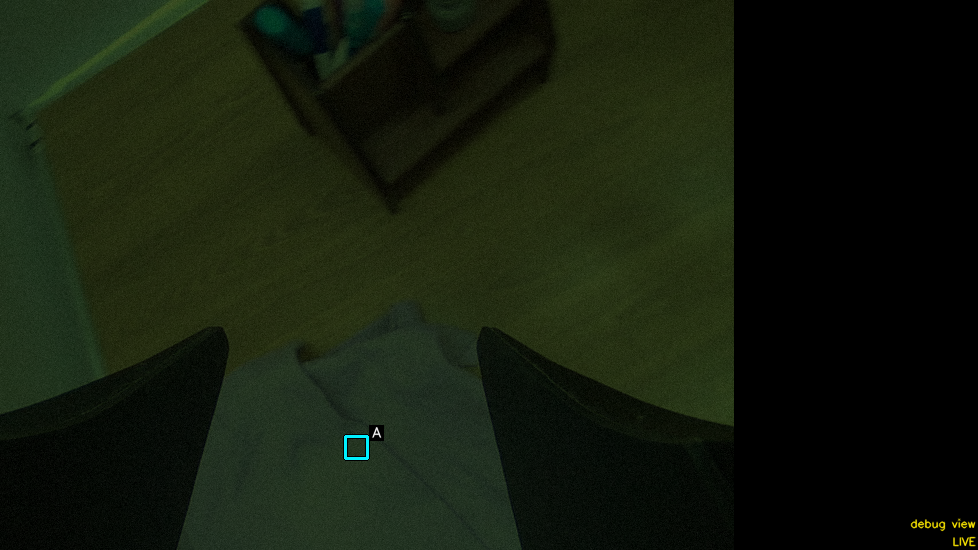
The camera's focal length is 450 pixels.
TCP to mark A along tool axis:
4.2 centimetres
